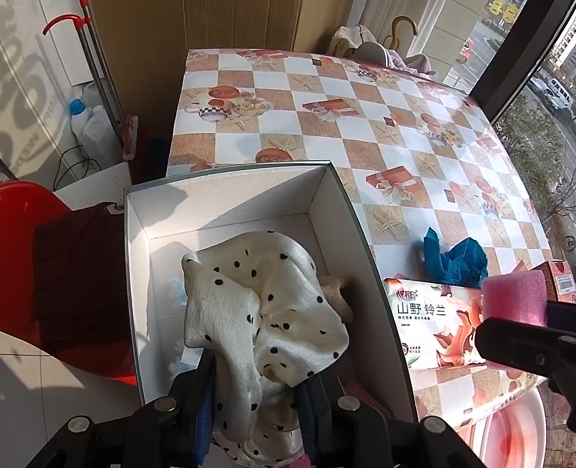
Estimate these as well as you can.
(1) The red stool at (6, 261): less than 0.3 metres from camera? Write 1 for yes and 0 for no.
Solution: 0
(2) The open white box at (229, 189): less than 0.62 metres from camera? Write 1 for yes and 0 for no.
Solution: 1
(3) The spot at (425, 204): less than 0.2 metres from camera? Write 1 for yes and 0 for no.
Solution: 0
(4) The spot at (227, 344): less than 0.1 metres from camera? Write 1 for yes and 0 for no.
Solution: 1
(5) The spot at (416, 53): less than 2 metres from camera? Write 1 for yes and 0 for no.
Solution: 1
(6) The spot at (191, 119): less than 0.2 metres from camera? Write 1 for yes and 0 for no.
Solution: 0
